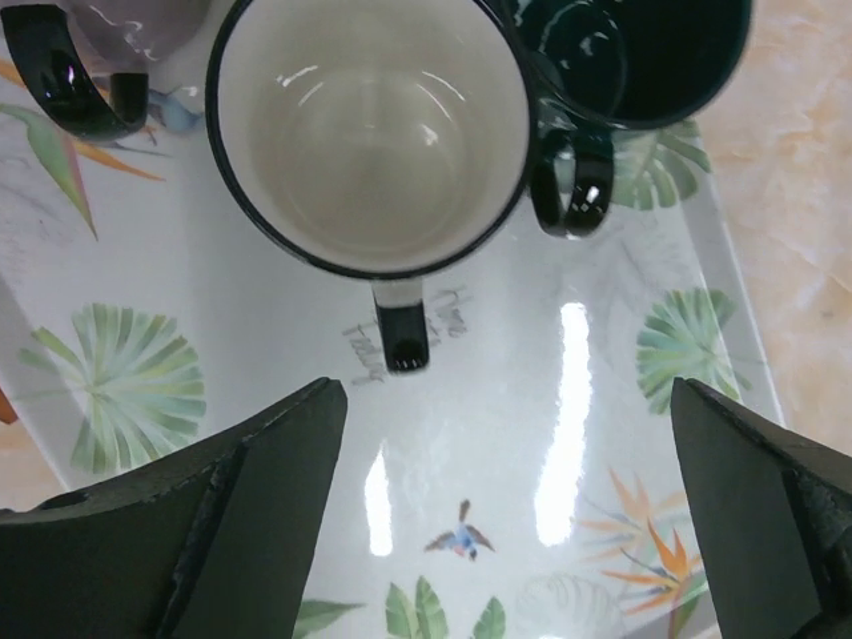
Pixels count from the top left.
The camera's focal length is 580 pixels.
To push the white mug seen at column 373, row 105 away from the gripper, which side of it should your hand go on, right or left, as seen from the camera?
right
To widen the gap between the white mug seen at column 373, row 105 and the dark mug seen at column 631, row 59 by moving only the white mug seen at column 373, row 105, should it be shoved right or left in the image?
left
